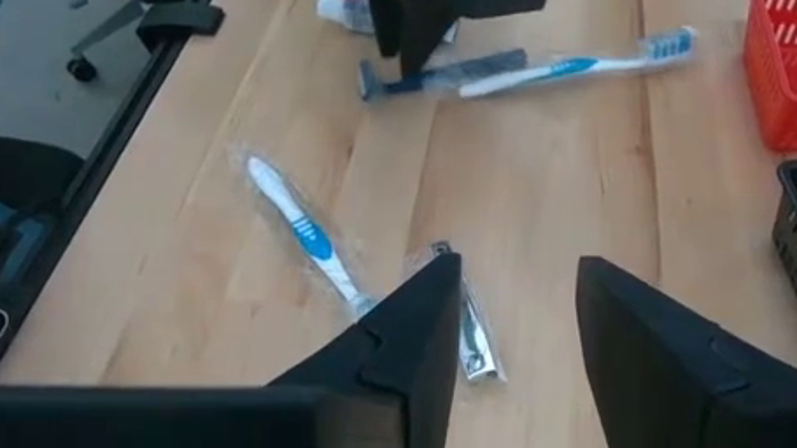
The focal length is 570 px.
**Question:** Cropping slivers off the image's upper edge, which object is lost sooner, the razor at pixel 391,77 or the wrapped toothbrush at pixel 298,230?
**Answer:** The razor

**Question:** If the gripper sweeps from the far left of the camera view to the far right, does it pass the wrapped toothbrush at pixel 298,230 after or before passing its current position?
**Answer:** Before

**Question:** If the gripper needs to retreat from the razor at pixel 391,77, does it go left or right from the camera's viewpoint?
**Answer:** Right

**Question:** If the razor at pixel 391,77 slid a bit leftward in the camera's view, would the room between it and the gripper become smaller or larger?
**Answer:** Larger

